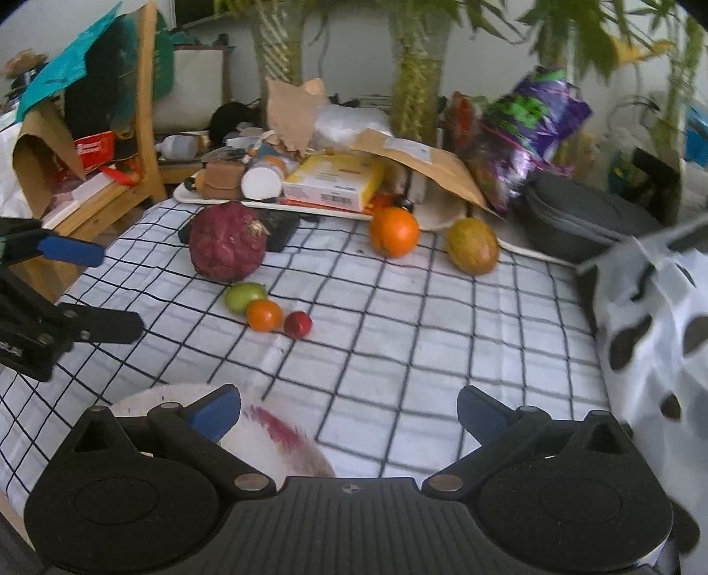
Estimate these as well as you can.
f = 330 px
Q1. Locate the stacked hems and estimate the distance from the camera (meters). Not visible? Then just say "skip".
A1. skip

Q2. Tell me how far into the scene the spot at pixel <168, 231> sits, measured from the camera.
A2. 0.394 m.

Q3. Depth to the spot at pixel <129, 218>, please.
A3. 0.794 m.

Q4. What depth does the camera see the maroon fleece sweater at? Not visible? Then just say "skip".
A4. skip

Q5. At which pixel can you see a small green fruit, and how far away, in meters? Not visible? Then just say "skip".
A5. <244, 297>, 0.276 m

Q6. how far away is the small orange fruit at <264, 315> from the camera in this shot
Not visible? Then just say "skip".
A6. 0.265 m.

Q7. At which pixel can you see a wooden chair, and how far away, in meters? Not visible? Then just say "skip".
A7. <146, 115>, 0.640 m

